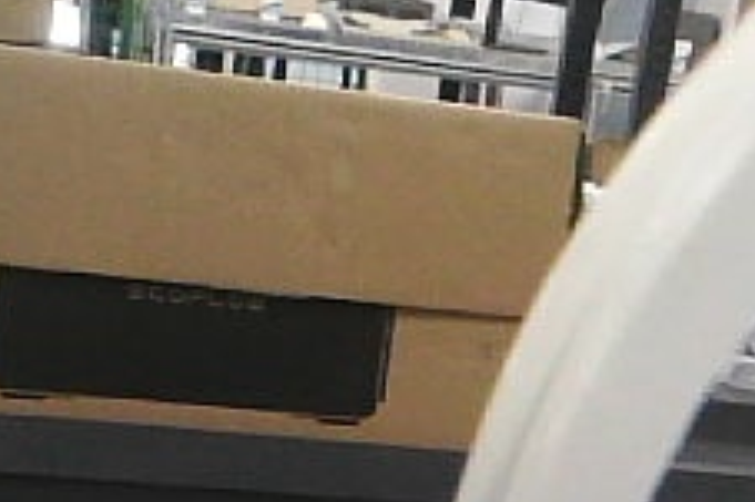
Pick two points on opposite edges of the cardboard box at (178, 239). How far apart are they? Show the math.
Real span ≈ 20.4 cm
Edges: (162, 419), (193, 75)
Apparent span = √((193 − 162)² + (419 − 75)²) = 345 px
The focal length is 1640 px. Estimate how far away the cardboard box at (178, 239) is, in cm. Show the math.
Depth = focal length × real span / apparent span = 1640 × 20.4 / 345 = 97.0 cm
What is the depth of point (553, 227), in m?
1.00
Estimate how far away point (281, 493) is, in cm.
97.1
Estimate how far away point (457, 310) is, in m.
0.99
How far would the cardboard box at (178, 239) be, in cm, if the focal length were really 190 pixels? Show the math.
Depth = focal length × real span / apparent span = 190 × 20.4 / 345 = 11.2 cm
